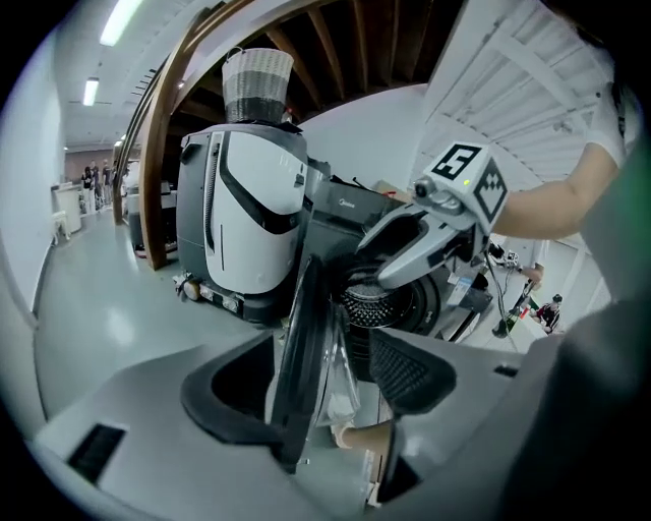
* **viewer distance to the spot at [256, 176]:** 589 millimetres
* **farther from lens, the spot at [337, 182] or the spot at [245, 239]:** the spot at [245, 239]
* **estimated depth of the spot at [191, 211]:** 635 millimetres
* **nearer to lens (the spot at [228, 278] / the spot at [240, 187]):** the spot at [240, 187]
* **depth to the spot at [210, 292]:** 846 millimetres
